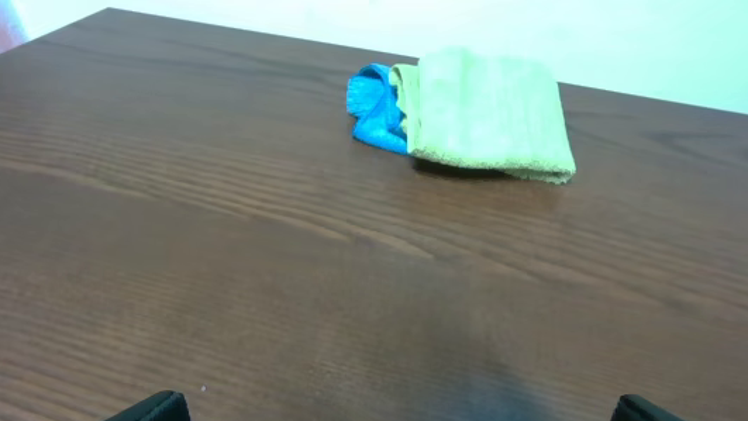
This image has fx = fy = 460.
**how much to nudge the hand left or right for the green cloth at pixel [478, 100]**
Right: 6.9 cm

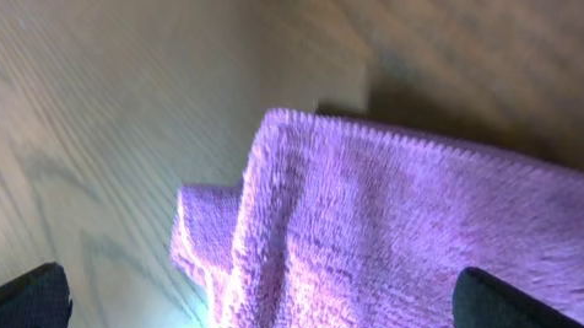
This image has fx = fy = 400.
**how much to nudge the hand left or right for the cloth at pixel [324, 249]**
Right: 2.6 cm

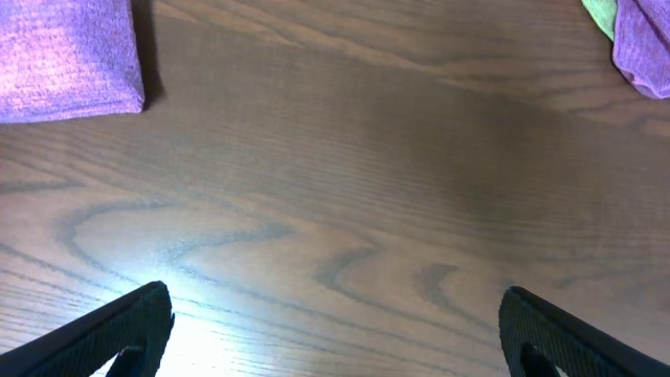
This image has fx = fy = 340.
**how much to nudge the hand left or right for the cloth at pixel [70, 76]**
Left: 21.4 cm

